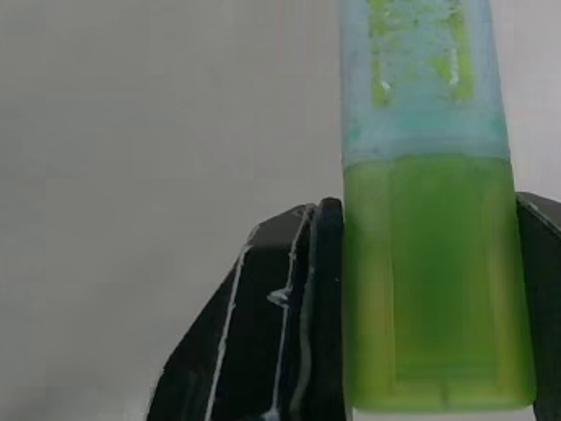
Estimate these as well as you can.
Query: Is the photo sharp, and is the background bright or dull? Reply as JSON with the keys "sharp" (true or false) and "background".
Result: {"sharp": false, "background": "dull"}
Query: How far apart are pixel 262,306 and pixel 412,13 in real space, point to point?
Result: 53 millimetres
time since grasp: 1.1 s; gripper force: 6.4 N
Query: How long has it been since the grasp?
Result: It has been 1.1 seconds since the grasp.
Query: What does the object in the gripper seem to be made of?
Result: Translucent plastic
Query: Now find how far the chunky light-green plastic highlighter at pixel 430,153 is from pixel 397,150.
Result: Approximately 5 millimetres.
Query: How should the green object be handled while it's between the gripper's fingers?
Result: Hold it with a firm but gentle grip so that it neither slips nor gets squeezed too hard.
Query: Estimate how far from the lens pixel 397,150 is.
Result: It's about 89 millimetres away.
